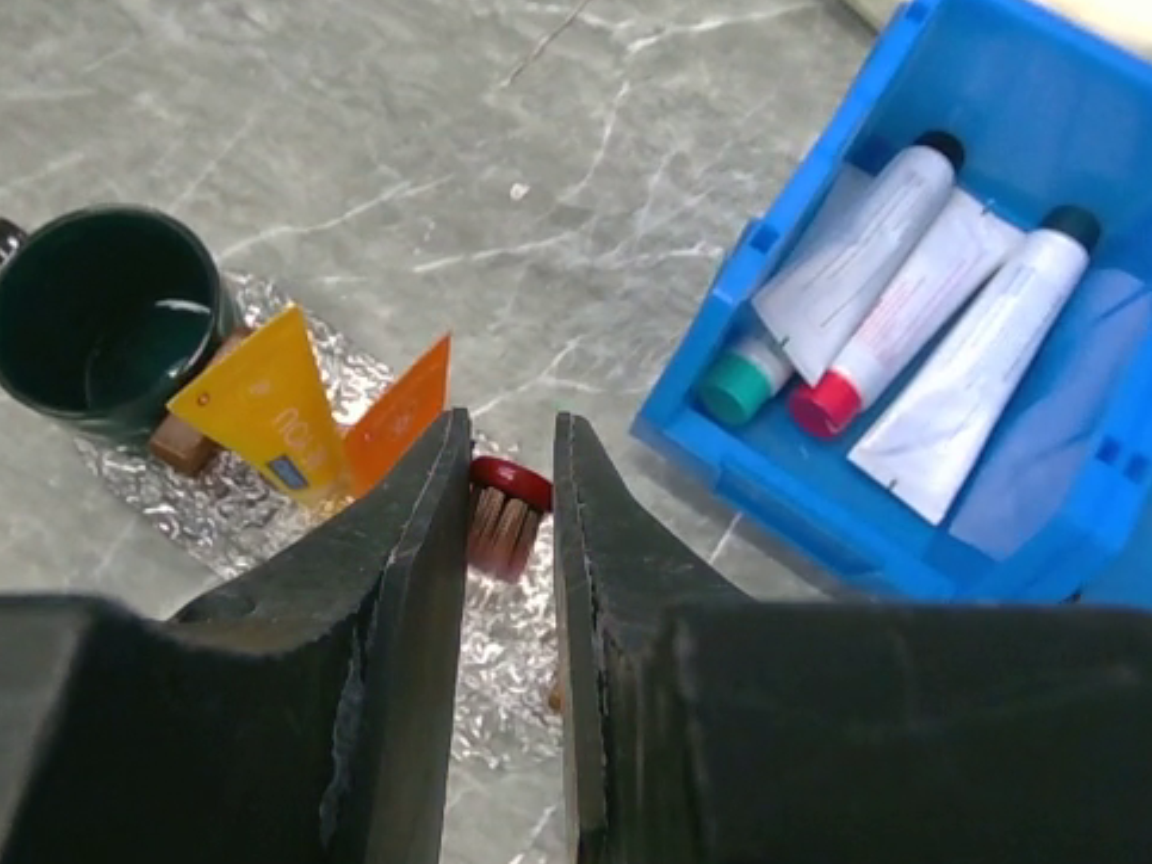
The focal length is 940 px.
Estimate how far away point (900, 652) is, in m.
0.033
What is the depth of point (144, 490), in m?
0.416
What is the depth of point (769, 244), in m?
0.352
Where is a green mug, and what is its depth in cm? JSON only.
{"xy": [106, 309], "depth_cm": 42.0}
